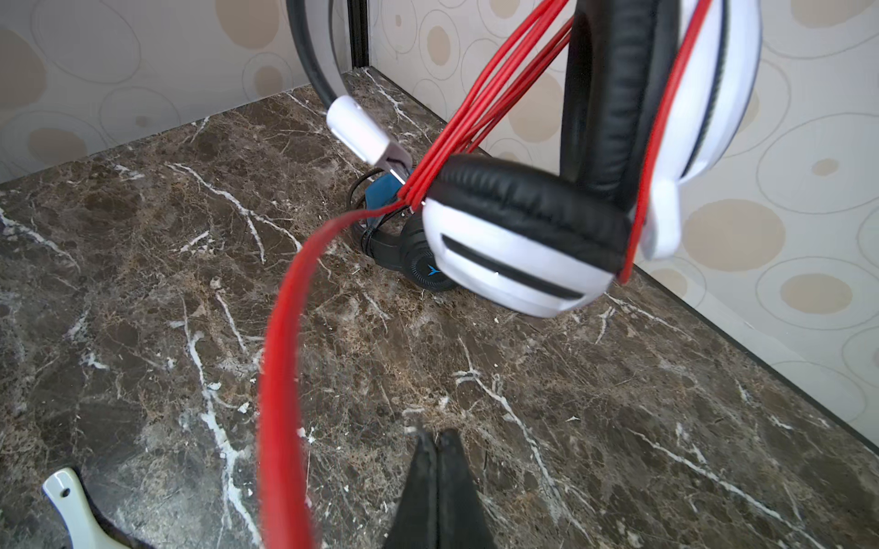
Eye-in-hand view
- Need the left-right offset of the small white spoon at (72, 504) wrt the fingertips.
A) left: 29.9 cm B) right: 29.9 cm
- A)
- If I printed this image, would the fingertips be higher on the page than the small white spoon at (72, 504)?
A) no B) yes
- B)
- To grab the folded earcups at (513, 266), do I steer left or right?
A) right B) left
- A)
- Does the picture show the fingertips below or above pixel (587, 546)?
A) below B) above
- B)
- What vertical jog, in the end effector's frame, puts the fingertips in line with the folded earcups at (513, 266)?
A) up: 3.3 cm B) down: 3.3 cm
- A)
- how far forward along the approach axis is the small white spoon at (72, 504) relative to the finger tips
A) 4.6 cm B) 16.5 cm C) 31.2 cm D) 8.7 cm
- D)
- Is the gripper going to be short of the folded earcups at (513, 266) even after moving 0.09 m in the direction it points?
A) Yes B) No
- B)
